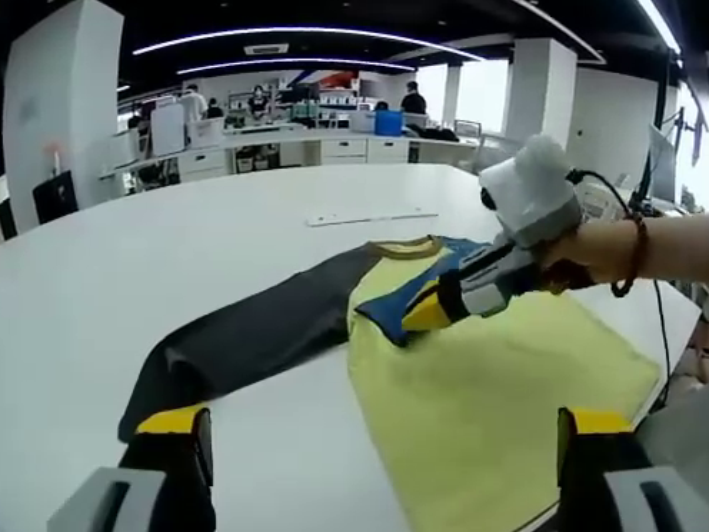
Input: What's the camera depth reading for the yellow shirt at 482,408? Give it in cm. Number only.
Output: 22.7
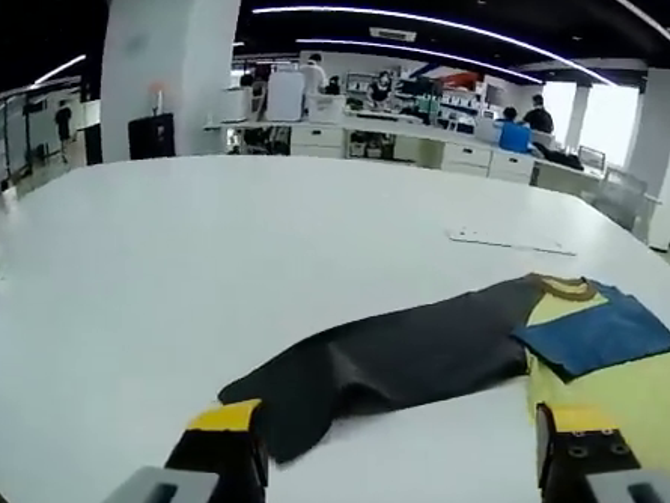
Input: What's the camera depth reading for the dark sleeve at 369,363? Give it in cm. Number only.
Output: 28.1
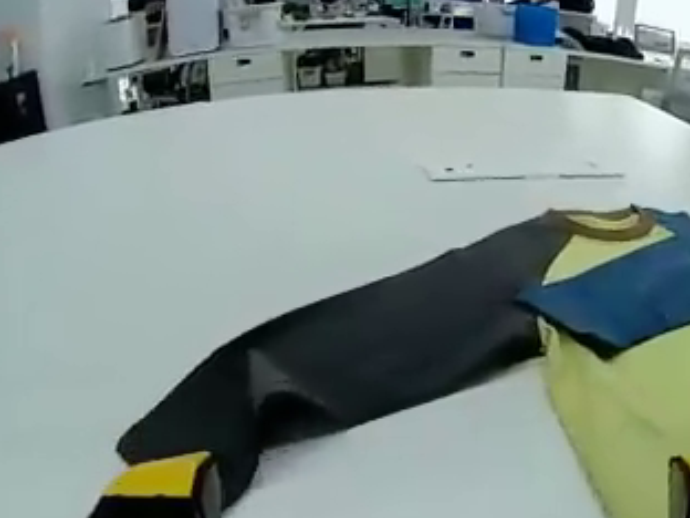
Input: What's the camera depth reading for pixel 390,291? Give it in cm. Number only.
Output: 37.3
